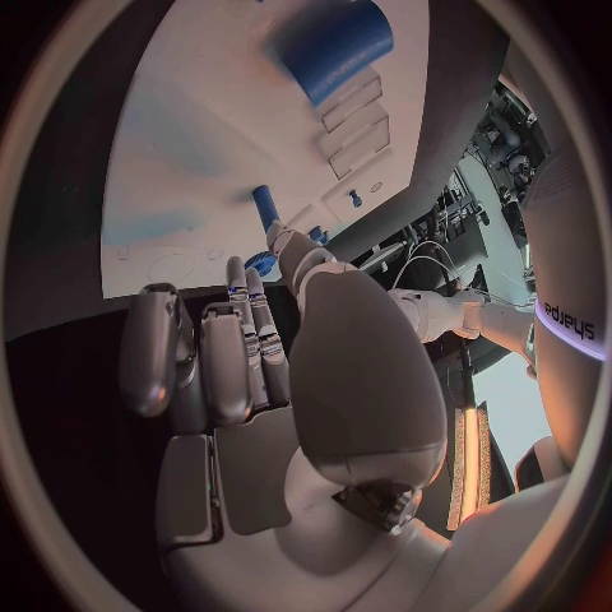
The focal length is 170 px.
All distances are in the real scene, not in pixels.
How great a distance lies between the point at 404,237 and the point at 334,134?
5.295 ft

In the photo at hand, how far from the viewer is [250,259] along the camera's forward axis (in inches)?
10.93

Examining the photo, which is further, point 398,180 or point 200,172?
point 398,180

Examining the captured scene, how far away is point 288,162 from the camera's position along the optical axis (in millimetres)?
140

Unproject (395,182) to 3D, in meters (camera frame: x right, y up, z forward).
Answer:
(0.169, 0.177, 0.254)

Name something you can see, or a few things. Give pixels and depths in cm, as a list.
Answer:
- peg [264, 203]: 13.9 cm

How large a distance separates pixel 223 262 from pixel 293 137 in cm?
17.9

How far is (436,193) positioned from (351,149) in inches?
19.43

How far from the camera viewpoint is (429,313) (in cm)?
35.7

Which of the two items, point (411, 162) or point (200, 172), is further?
point (411, 162)

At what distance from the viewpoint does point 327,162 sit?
0.525 ft

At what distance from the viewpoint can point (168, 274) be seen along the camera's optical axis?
18.8 centimetres

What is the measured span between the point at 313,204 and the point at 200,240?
0.150 m

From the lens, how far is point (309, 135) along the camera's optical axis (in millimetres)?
121

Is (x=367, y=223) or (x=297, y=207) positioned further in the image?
(x=367, y=223)

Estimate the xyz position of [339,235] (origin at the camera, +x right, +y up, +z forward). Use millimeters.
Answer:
(86, 128, 374)

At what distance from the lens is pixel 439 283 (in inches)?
48.30

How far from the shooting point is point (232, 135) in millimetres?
93
